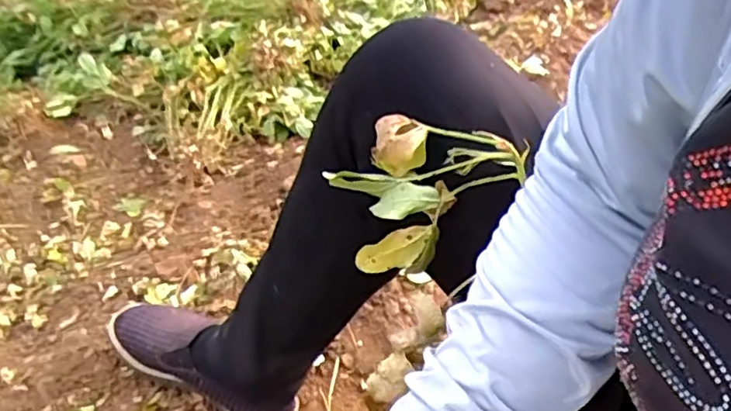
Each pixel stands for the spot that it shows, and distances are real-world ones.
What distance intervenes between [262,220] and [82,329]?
0.318 m

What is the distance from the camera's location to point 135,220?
1.060m

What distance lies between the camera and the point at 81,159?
115.1 centimetres

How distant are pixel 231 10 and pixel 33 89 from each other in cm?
51.6

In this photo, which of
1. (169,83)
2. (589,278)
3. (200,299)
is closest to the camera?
(589,278)

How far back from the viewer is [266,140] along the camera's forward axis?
4.308 feet

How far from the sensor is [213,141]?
3.994 feet

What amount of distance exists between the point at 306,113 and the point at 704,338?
1.246m

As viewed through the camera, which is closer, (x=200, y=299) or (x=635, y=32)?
(x=635, y=32)

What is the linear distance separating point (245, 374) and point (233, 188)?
0.581 m

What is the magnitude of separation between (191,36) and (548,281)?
4.108 feet

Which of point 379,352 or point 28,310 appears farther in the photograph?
point 28,310

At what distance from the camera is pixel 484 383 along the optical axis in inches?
12.12

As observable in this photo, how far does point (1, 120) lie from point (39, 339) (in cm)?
53.2

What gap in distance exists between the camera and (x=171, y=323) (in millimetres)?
692

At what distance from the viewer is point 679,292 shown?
175 millimetres

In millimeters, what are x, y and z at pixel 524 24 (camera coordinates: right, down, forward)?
(443, -506, 1699)

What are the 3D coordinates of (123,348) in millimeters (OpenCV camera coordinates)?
(-273, 162, 687)

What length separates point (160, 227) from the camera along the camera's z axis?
1045 millimetres

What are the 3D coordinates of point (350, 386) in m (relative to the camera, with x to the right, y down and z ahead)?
(-0.018, 0.222, 0.744)

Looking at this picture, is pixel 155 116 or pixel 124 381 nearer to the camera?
pixel 124 381

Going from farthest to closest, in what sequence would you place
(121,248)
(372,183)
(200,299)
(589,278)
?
(121,248) > (200,299) > (372,183) > (589,278)

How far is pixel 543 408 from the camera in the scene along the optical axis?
1.043 ft
